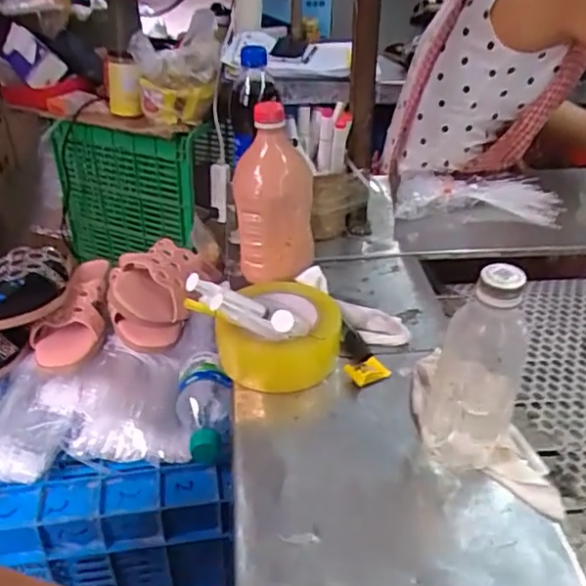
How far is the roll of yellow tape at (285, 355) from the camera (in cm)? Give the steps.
Opposite edges: (214, 335), (341, 335)
Physical span ≈ 12.8 cm
Span in the image = 341 − 214 = 127 px
Focal length ≈ 610 px
Distance from the camera = focal length × physical span ÷ span in the image = 610 × 12.8 ÷ 127 = 61.5 cm
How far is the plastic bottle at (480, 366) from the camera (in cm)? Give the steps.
Opposite edges: (507, 263), (454, 468)
Physical span ≈ 16.4 cm
Span in the image = √((507 − 454)² + (468 − 263)²) = 212 px
Distance from the camera = focal length × physical span ÷ span in the image = 610 × 16.4 ÷ 212 = 47.2 cm
